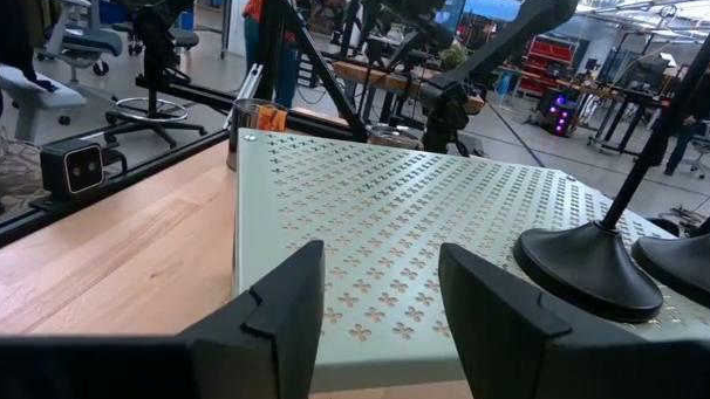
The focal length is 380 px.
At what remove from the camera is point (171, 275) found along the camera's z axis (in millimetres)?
318

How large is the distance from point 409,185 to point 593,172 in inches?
185.44

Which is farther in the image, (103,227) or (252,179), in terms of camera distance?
(103,227)

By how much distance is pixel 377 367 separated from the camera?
0.380 ft

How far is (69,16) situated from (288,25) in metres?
2.432

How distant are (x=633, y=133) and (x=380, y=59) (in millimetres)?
4784

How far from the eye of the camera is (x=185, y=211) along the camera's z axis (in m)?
0.412

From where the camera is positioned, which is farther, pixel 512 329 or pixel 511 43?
pixel 511 43

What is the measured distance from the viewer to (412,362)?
120 mm

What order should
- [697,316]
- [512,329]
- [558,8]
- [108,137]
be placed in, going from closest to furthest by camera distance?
[512,329], [697,316], [558,8], [108,137]

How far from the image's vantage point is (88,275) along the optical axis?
0.296 metres

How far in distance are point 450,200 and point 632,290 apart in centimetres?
10.4

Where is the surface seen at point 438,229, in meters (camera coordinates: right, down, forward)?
(0.045, 0.016, 0.203)

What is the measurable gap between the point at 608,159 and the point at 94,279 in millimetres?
5851

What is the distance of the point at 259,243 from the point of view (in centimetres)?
15.6

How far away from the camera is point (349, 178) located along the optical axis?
0.241m

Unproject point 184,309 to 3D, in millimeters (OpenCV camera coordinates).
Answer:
(-130, 84, 287)

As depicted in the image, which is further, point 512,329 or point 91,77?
point 91,77

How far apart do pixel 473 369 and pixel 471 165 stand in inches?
10.28

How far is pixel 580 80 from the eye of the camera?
4748mm

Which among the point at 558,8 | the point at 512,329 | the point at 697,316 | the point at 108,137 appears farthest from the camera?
the point at 108,137

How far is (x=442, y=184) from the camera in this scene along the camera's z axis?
268mm

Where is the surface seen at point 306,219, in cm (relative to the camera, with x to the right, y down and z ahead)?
(-2.3, 1.0, 18.2)
